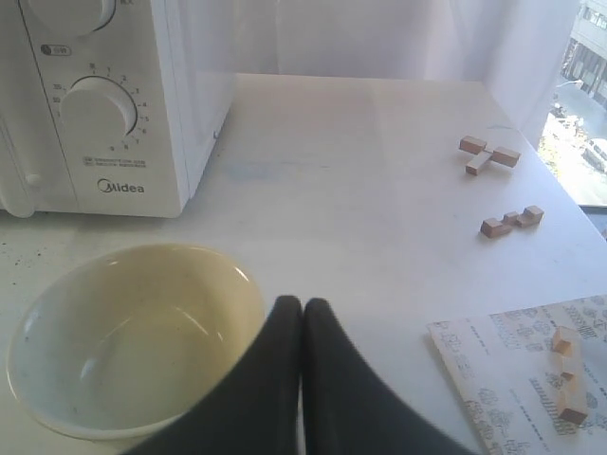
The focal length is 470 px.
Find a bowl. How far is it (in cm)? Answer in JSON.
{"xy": [123, 345], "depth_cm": 29.2}
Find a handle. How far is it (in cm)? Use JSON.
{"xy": [15, 199], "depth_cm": 36.7}
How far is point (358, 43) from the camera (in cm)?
71.9
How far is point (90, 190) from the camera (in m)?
0.364
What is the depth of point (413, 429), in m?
0.065
